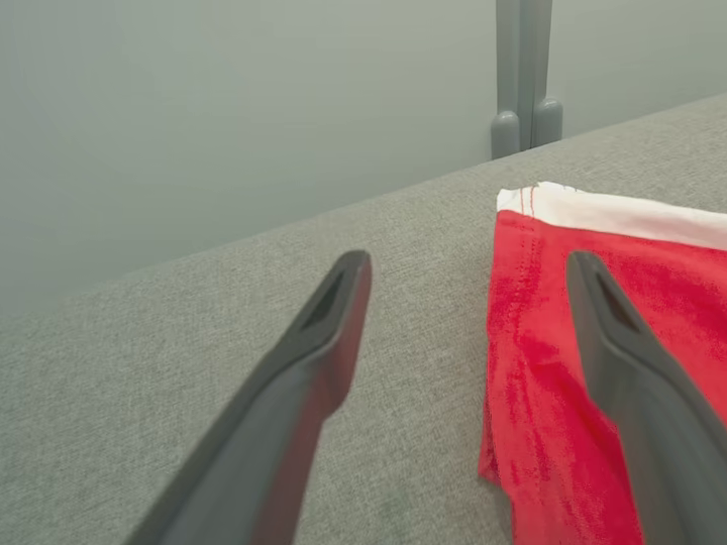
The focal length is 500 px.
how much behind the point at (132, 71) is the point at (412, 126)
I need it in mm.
about 103 millimetres
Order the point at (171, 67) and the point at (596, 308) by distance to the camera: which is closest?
the point at (596, 308)
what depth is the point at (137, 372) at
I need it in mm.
about 241 millimetres
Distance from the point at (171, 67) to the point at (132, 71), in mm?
about 32 millimetres
